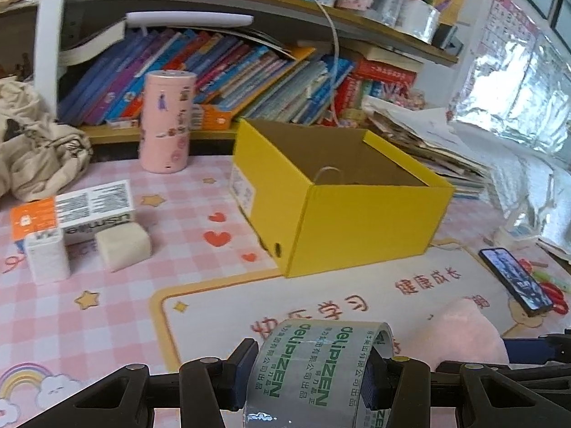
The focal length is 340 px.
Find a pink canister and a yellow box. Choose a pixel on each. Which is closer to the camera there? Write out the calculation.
Pink canister: pixel (169, 90), depth: about 43.2 cm
Yellow box: pixel (327, 198), depth: about 33.6 cm
Depths: 33.6 < 43.2
Closer: yellow box
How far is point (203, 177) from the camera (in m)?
0.532
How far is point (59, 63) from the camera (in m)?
0.378
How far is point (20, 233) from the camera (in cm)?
25.9
